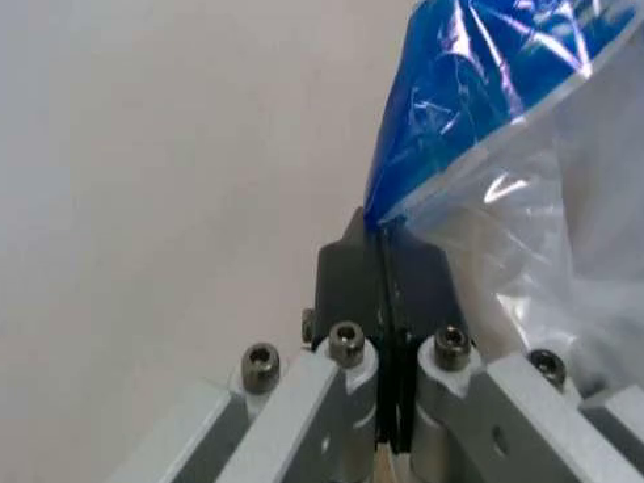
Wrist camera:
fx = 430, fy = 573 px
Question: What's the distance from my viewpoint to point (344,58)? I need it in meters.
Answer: 0.407 meters.

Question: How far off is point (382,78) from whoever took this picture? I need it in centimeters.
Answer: That's 44.7 centimeters.

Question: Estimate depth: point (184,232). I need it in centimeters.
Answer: The depth is 35.0 centimeters.

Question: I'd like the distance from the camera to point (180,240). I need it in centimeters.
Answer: I'd estimate 34.9 centimeters.

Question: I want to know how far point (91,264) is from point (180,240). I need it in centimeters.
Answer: I'd say 6.5 centimeters.

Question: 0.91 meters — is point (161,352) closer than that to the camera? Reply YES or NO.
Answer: YES

